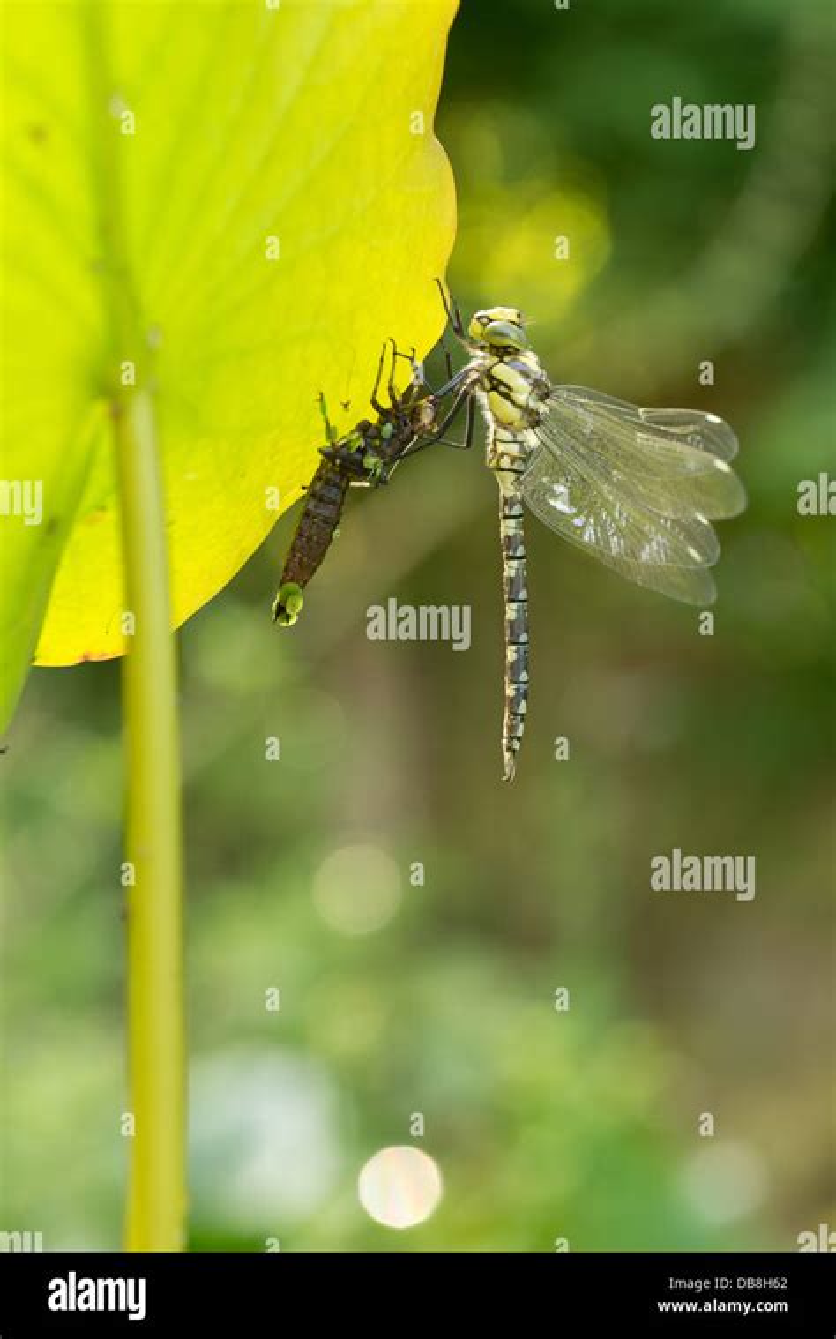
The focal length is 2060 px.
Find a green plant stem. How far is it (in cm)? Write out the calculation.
Pixel: (150, 842)
Opposite edges: (143, 390), (157, 1244)
Span in the image = √((157 − 143)² + (1244 − 390)²) = 854 px
Real span ≈ 10.9 cm
Depth = focal length × real span ÷ span in the image = 2060 × 10.9 ÷ 854 = 26.3 cm
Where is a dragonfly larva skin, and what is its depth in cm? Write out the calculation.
Pixel: (355, 470)
Opposite edges: (274, 618), (422, 371)
Span in the image = √((422 − 274)² + (618 − 371)²) = 288 px
Real span ≈ 4.7 cm
Depth = focal length × real span ÷ span in the image = 2060 × 4.7 ÷ 288 = 33.6 cm
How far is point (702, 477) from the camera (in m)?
0.49
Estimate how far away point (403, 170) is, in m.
0.28
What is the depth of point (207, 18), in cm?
27.1
